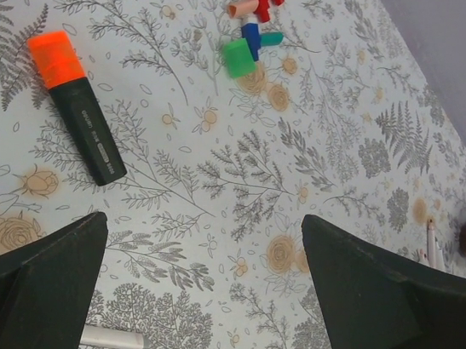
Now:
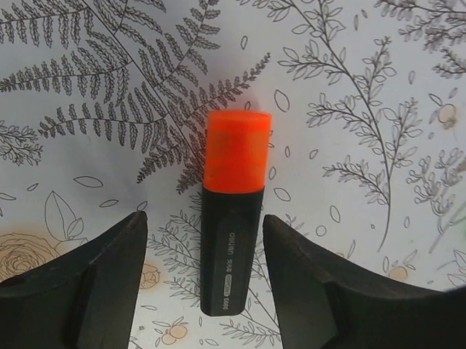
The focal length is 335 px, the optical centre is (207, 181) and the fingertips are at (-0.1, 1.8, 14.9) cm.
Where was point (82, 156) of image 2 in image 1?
out of view
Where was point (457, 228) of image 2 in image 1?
[220, 74]
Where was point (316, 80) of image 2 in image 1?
[83, 12]
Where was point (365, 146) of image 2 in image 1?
[136, 42]
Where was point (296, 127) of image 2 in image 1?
[88, 42]
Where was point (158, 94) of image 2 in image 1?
out of view
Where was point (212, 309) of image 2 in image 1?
[105, 178]
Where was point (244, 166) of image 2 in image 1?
[65, 63]
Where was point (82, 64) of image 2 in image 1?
out of view
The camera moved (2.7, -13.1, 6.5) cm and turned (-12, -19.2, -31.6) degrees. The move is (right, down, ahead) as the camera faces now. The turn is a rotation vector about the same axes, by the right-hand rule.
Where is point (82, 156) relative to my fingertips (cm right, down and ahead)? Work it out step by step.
Match in image 1: out of view, so can't triangulate
Depth ≈ 14.4 cm
Right of the camera = (x − centre x) × depth ÷ focal length = (82 − 207) × 14.4 ÷ 335 = -5.4 cm
Down from the camera = (y − centre y) × depth ÷ focal length = (156 − 181) × 14.4 ÷ 335 = -1.1 cm
Offset = (right, down, depth) − fingertips = (-5.4, -1.1, 14.4) − (-0.1, 1.8, 14.9) = (-5.3, -2.9, -0.5) cm
Between the fingers? no
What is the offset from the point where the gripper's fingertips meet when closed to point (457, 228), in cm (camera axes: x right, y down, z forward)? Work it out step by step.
Match in image 1: (220, 74)
Lens distortion: small
With the camera's turn undone = (220, 74) rotated by (12, 19.2, 31.6) degrees = (430, 39)
Disparity in y = 39 − 228 = -189 px
Pixels from centre = 39 − 181 = -142 px
Depth = (focal length × move down − pixels from centre × move ahead) ÷ disparity = (335 × (-13.1) − (-142) × 6.5) ÷ (-189) = (-4388.5 − (-923)) ÷ (-189) = -3465.5 ÷ (-189) = 18.3 cm
Right of the camera ≈ 13.9 cm
Down from the camera ≈ 2.6 cm
Offset = (right, down, depth) − fingertips = (13.9, 2.6, 18.3) − (-0.1, 1.8, 14.9) = (14.0, 0.8, 3.4) cm
Between the fingers? no
